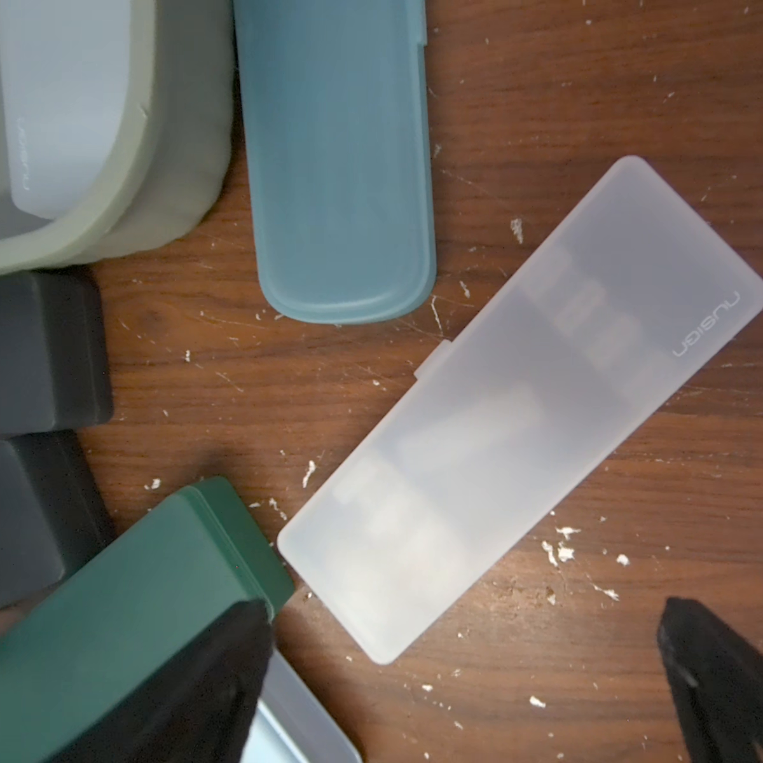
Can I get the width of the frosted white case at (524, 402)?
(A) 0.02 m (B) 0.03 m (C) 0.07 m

C

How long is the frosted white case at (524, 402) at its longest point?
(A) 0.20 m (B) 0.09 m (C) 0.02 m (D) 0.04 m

A

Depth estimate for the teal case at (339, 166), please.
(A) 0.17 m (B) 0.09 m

A

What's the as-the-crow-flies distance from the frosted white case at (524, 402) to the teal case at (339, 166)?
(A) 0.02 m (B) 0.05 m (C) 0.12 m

C

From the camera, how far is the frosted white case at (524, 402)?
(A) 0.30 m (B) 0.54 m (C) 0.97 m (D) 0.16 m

D

